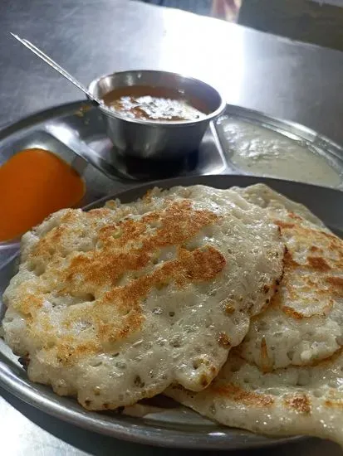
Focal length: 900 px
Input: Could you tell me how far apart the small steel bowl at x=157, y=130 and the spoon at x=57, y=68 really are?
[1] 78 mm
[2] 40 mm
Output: [1]
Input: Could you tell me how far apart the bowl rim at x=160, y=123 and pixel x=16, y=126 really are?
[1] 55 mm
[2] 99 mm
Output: [2]
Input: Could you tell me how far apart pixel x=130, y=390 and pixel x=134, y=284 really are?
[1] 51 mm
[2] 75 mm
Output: [1]
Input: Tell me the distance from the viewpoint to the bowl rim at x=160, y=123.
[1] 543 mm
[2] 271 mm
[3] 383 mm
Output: [1]
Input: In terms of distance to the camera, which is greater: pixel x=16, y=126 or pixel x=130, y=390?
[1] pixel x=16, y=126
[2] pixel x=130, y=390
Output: [1]
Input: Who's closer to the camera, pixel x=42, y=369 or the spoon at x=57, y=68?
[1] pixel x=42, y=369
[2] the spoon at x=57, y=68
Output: [1]
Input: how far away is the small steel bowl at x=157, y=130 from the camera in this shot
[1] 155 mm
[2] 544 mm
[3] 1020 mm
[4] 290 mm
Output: [2]
